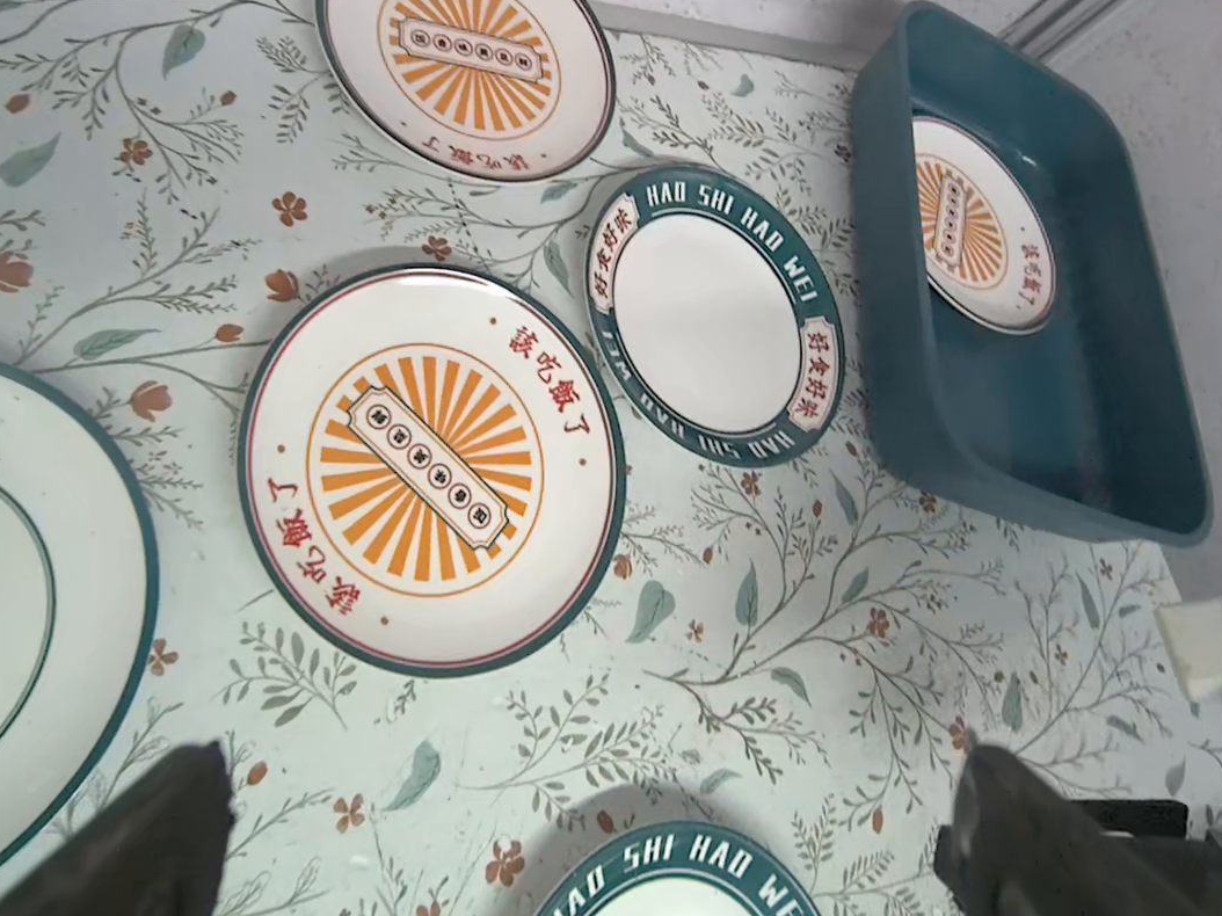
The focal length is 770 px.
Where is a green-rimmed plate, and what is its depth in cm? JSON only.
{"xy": [719, 337], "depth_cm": 47.3}
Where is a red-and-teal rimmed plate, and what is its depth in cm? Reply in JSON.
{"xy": [434, 444], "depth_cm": 36.6}
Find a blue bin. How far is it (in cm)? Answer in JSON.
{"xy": [1044, 424], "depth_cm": 57.3}
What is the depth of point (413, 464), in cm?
36.0
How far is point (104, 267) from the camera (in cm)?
33.9
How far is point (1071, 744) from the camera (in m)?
0.48
